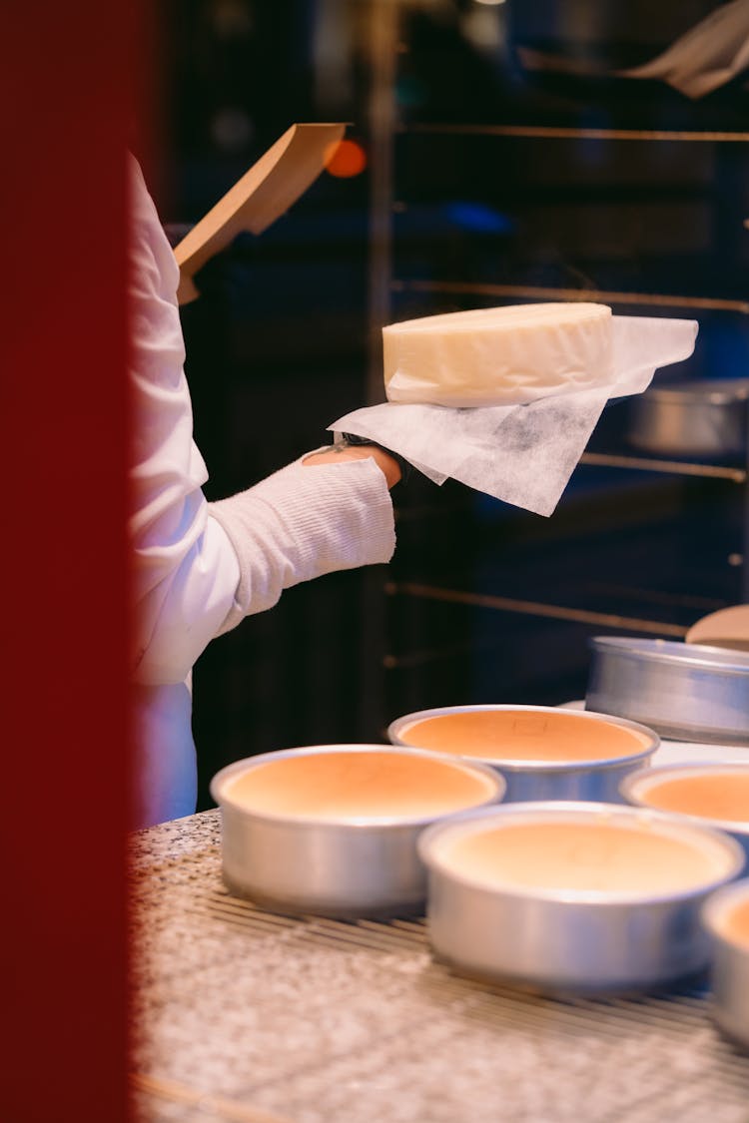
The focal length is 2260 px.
Of the metal tin rim at (342, 819) and the white baking paper, which is a longer way from the camera?
the white baking paper
How long is the round metal cake pan at (341, 833), measured along its longest visible side in cm?
approx. 17 cm
How long would the metal tin rim at (342, 819) be if I held it up to a ruler in cm?
approx. 18 cm
how far away is the round metal cake pan at (341, 833) from the camera in this shot
Give it in cm.
approx. 132 cm
